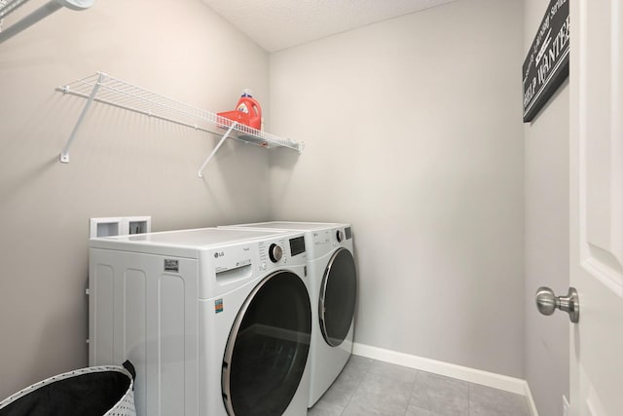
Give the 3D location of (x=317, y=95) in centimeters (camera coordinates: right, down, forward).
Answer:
(5, -93, 231)

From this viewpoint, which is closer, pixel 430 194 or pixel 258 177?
pixel 430 194

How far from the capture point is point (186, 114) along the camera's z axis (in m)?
1.68

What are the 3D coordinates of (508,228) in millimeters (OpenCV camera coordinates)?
(1219, 126, 1717)

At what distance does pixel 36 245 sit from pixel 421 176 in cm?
208

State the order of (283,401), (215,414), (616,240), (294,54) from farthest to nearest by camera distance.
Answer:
(294,54), (283,401), (215,414), (616,240)

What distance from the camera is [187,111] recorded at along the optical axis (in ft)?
5.65

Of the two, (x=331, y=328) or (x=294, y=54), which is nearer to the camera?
(x=331, y=328)

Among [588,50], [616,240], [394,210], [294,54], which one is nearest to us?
[616,240]

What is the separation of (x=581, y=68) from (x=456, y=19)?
1685 millimetres

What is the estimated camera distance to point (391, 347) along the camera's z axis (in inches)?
80.6

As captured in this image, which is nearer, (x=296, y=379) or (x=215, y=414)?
(x=215, y=414)

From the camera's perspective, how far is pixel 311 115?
2.34 meters

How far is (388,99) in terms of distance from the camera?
2.05 metres

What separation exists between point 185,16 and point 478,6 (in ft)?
6.07

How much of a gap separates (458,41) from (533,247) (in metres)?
1.38

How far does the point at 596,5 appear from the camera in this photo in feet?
1.52

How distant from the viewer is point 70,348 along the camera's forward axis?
3.95ft

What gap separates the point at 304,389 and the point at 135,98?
1.70 meters

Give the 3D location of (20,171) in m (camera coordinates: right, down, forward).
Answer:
(-1.11, -0.14, 1.06)

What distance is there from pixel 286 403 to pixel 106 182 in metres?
1.33

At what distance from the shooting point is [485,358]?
1.78m

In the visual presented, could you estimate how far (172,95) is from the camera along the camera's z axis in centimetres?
164
